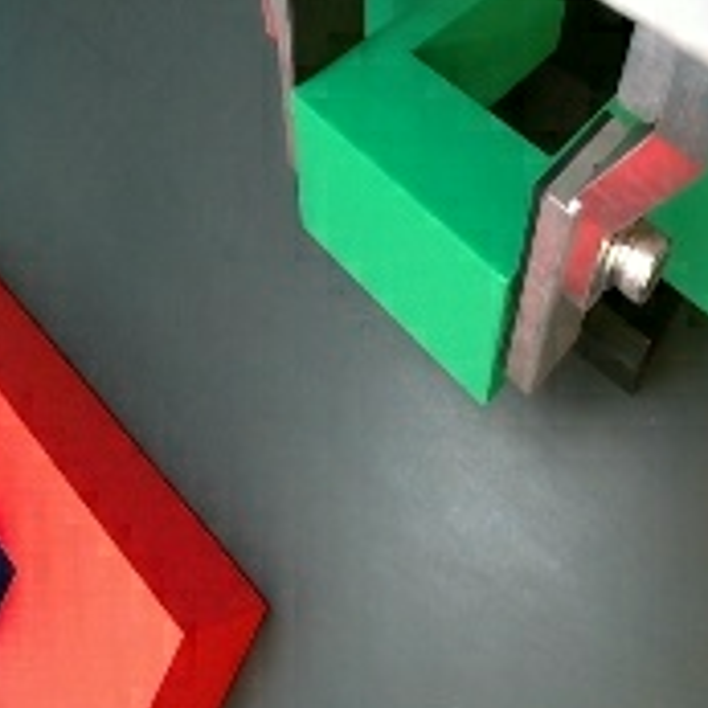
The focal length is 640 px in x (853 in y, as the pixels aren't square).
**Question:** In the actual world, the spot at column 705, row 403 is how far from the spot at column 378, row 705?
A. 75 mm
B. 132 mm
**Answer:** B

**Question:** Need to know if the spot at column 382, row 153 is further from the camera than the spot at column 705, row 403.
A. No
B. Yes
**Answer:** A

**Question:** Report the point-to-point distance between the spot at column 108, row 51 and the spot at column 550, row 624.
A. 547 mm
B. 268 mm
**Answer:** B

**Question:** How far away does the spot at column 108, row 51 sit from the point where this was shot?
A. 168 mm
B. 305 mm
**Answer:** B

